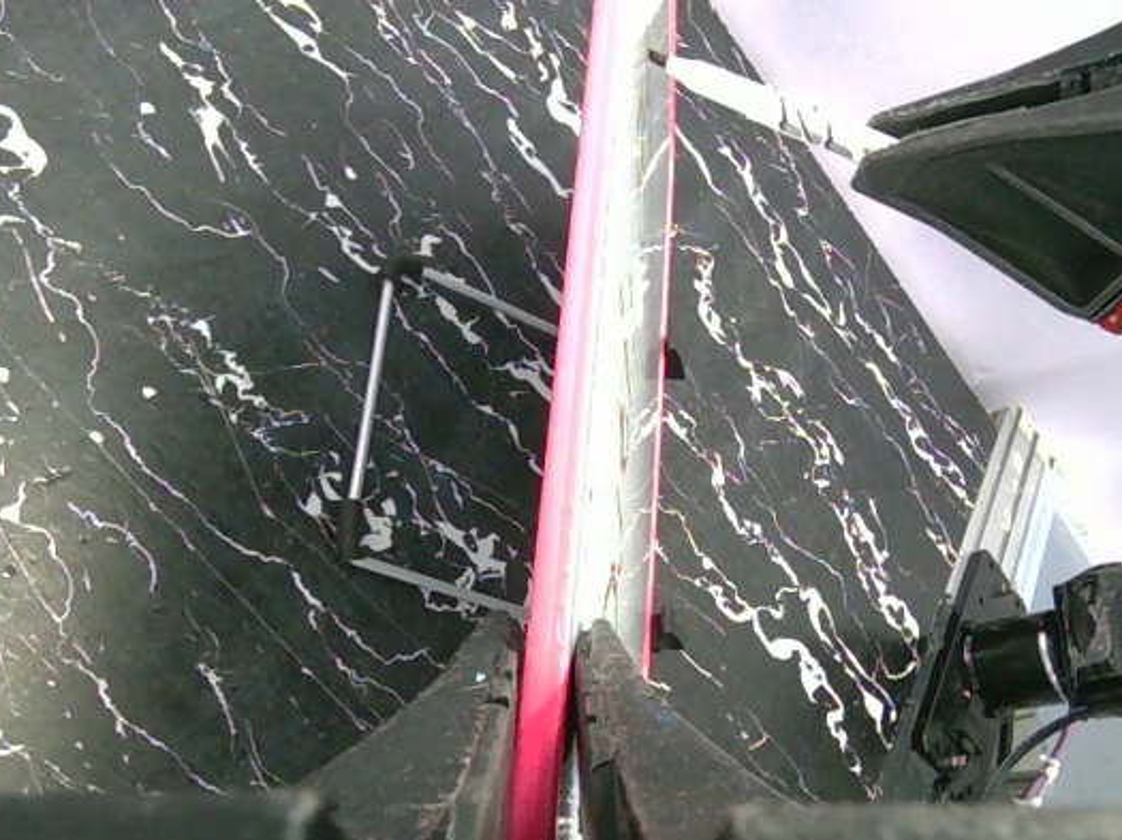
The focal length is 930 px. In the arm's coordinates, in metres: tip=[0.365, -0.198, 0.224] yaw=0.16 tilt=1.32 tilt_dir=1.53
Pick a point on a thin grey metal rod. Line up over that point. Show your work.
Thin grey metal rod: pixel (383, 567)
Going straight down, the gripper lands at: (156, 757)
Error right in the image ≈ 0.077 m
Error up in the image ≈ 0.081 m
Image right, in the arm's axes = (cos(yaw), sin(yaw)) = (cos(0.16), sin(0.16)) = (0.987, 0.159)
Image up, in the arm's axes = (-sin(yaw), cos(yaw)) = (-0.159, 0.987)
Move = error right × image right + error up × image up = 0.077 × (0.987, 0.159) + 0.081 × (-0.159, 0.987) = (0.063, 0.092) m
Goal = tip + move = (0.365, -0.198) + (0.063, 0.092) = (0.428, -0.106) m
Distance to move = √(0.063² + 0.092²) = 0.112 m
Already lined up (within 0.02 m)? 0.112 ≥ 0.02, so no
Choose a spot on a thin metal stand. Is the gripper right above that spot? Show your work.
Thin metal stand: pixel (407, 268)
Going straight down, the gripper lands at: (156, 757)
Error right in the image ≈ 0.077 m
Error up in the image ≈ 0.226 m
Image right, in the arm's axes = (cos(yaw), sin(yaw)) = (cos(0.16), sin(0.16)) = (0.987, 0.159)
Image up, in the arm's axes = (-sin(yaw), cos(yaw)) = (-0.159, 0.987)
Move = error right × image right + error up × image up = 0.077 × (0.987, 0.159) + 0.226 × (-0.159, 0.987) = (0.040, 0.235) m
Goal = tip + move = (0.365, -0.198) + (0.040, 0.235) = (0.405, 0.037) m
Distance to move = √(0.040² + 0.235²) = 0.238 m
Lined up (within 0.02 m)? 0.238 ≥ 0.02, so no
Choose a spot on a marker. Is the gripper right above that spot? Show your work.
Marker: pixel (742, 95)
Going straight down, the gripper lands at: (156, 757)
Error right in the image ≈ 0.080 m
Error up in the image ≈ 0.173 m
Image right, in the arm's axes = (cos(yaw), sin(yaw)) = (cos(0.16), sin(0.16)) = (0.987, 0.159)
Image up, in the arm's axes = (-sin(yaw), cos(yaw)) = (-0.159, 0.987)
Move = error right × image right + error up × image up = 0.080 × (0.987, 0.159) + 0.173 × (-0.159, 0.987) = (0.051, 0.183) m
Goal = tip + move = (0.365, -0.198) + (0.051, 0.183) = (0.416, -0.015) m
Distance to move = √(0.051² + 0.183²) = 0.190 m
Lined up (within 0.02 m)? 0.190 ≥ 0.02, so no
